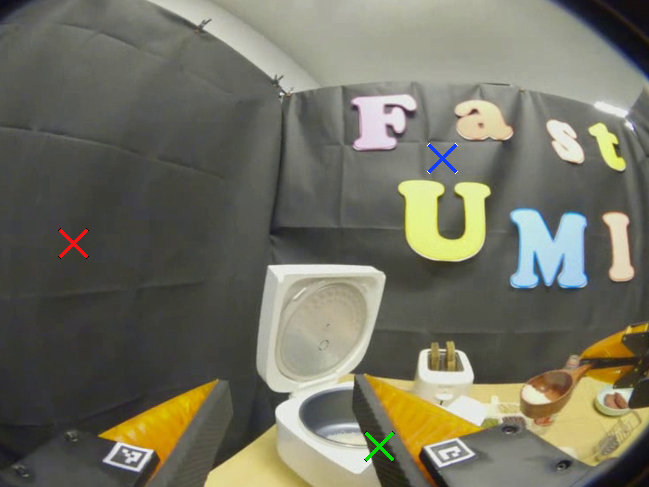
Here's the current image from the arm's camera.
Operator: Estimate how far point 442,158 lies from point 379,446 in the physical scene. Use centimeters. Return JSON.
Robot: {"estimate_cm": 113.9}
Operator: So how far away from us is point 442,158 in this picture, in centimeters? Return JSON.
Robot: {"estimate_cm": 101.4}
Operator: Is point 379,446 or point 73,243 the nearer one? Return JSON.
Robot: {"estimate": "point 379,446"}
